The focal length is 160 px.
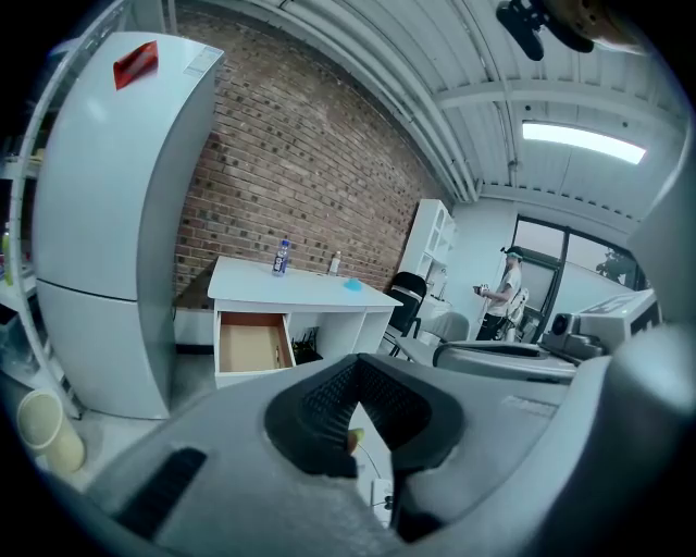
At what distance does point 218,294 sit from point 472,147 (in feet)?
9.329

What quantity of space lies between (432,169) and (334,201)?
64.67 inches

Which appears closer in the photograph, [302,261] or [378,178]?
[302,261]

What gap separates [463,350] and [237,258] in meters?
1.170

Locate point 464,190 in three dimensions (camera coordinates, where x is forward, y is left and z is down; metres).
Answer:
(2.055, -1.735, -1.335)

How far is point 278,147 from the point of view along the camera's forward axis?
2.730 ft

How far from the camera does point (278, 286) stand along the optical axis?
744 millimetres

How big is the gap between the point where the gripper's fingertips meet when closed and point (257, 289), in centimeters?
64.2

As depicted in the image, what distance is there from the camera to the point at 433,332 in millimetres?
1357

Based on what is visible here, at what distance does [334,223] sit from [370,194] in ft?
1.530

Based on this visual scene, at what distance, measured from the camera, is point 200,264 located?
2.576 ft

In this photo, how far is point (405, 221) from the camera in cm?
183.9

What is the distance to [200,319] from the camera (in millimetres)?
831

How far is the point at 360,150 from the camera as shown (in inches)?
46.43

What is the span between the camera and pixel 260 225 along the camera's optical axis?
0.951 metres

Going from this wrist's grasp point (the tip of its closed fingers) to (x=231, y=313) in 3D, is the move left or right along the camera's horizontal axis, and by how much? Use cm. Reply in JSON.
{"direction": "left", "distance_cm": 52.1}

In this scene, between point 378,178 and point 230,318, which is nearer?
point 230,318

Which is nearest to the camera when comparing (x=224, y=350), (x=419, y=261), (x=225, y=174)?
(x=224, y=350)

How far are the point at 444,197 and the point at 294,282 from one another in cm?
263.7

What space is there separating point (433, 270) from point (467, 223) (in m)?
1.159

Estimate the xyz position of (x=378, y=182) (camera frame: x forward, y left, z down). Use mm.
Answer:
(1414, -257, -905)

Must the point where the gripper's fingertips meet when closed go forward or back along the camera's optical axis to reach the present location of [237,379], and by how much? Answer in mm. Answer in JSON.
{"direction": "forward", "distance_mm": 282}

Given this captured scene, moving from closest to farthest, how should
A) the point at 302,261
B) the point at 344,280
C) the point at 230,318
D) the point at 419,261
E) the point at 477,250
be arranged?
the point at 230,318
the point at 302,261
the point at 344,280
the point at 419,261
the point at 477,250

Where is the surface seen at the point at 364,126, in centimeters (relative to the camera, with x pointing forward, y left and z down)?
(110.6, -11.1, -129.1)

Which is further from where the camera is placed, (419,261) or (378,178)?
(419,261)

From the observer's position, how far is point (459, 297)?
2.366m

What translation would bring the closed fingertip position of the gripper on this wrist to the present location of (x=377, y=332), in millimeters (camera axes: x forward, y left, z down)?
(1178, -204, 393)
